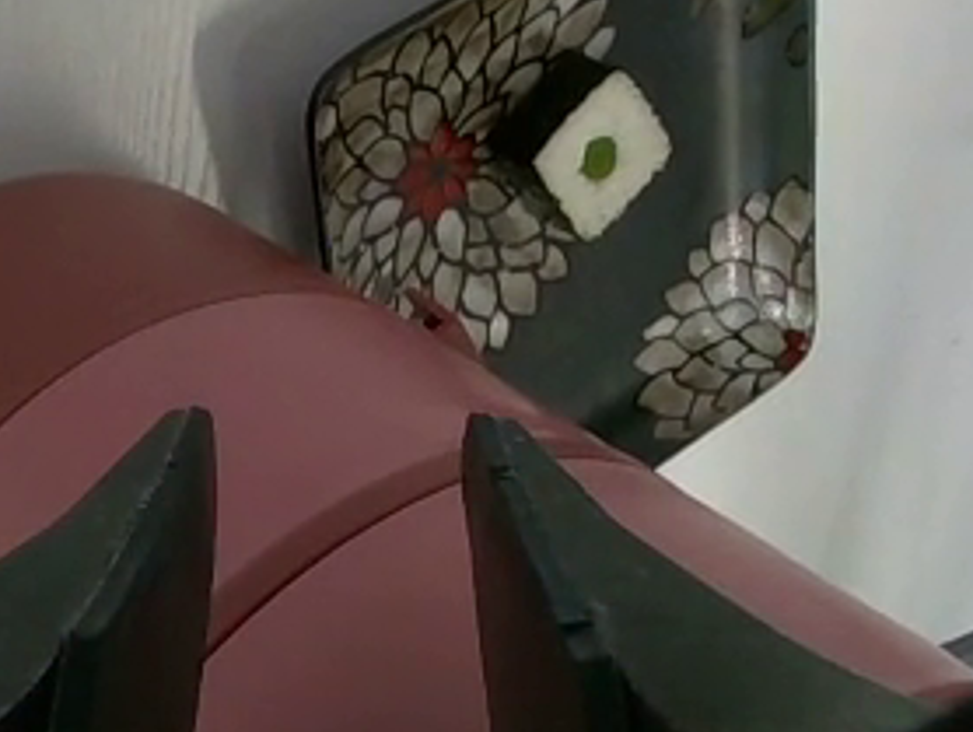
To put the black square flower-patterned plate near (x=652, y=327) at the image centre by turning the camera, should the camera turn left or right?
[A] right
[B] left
A
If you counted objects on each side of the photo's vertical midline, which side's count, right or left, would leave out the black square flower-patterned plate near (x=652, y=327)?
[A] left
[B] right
A
